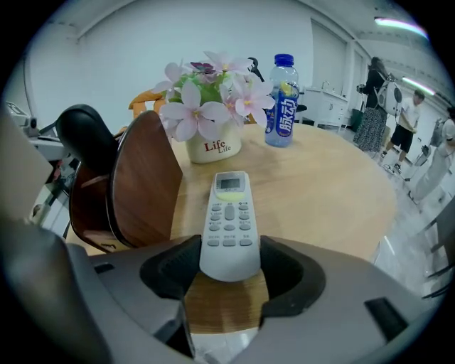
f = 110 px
<question>Looking at this photo, what's the depth of the spot at (156, 130)? Tell me briefly.</question>
<answer>Its depth is about 118 mm.</answer>
<question>Tell me how far into the scene the spot at (257, 252) sits, measured from the camera. Tell me briefly.</question>
<answer>Close to 79 mm.</answer>
<question>Can you tell me which is farther away, the spot at (157, 231) or the spot at (314, 205)? Tell me briefly.</question>
<answer>I think the spot at (314, 205).</answer>
<question>Is it the case that the spot at (322, 208) is closer to the camera than the spot at (235, 150)?</question>
<answer>Yes</answer>
<question>What's the straight distance from the spot at (235, 150) over to the spot at (156, 130)? Tell me briefly.</question>
<answer>153 mm</answer>
<question>Determine the distance from the spot at (171, 109) to the spot at (257, 252). Tell me briefly.</question>
<answer>Around 199 mm, point to point.</answer>
<question>The spot at (171, 109) is how far from the camera? Tell me briefly.</question>
<answer>That's 124 mm.</answer>
